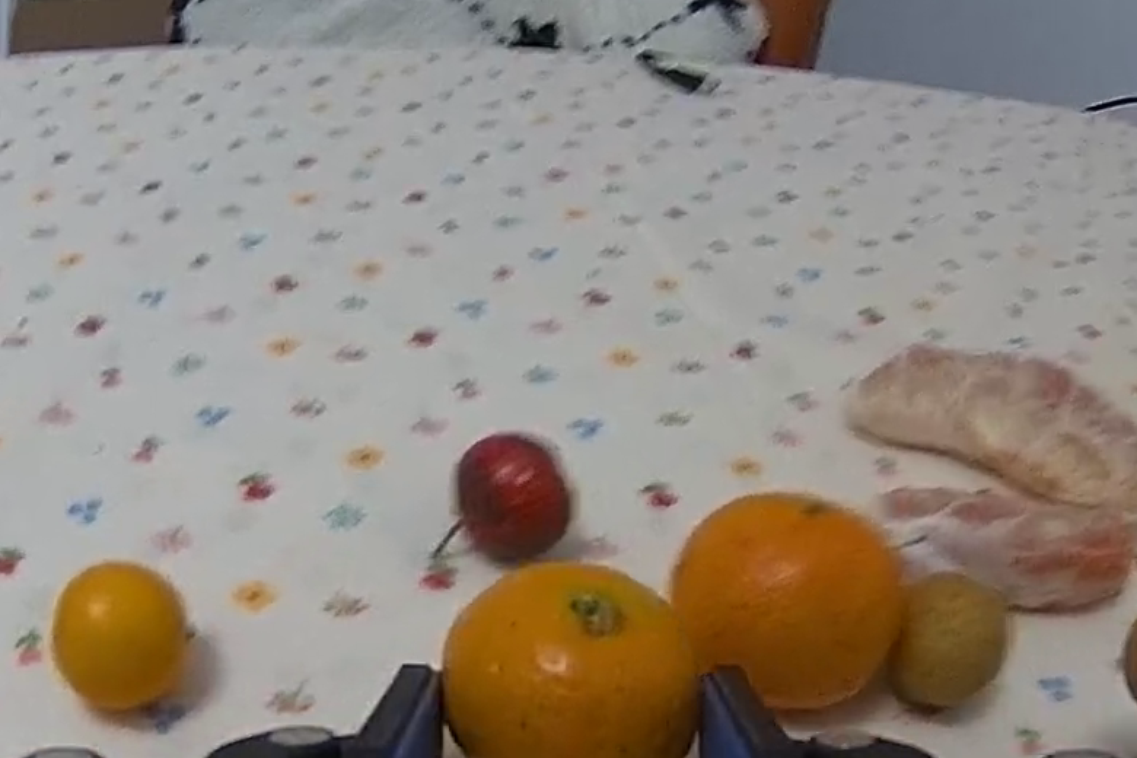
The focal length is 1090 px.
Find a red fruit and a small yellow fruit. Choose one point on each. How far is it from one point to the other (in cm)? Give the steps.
Red fruit: at (512, 496), depth ~ 21.2 cm
Small yellow fruit: at (949, 655), depth ~ 19.5 cm
Difference across the image ~ 8.8 cm
Depth difference = 21.2 - 19.5 = 1.7 cm
Distance = sqrt(difference across the image**2 + depth difference**2) = sqrt(8.8**2 + 1.7**2) = 9.0 cm
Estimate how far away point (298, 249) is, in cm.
31.6
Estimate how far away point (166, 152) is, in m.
0.359
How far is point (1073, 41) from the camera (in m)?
1.256
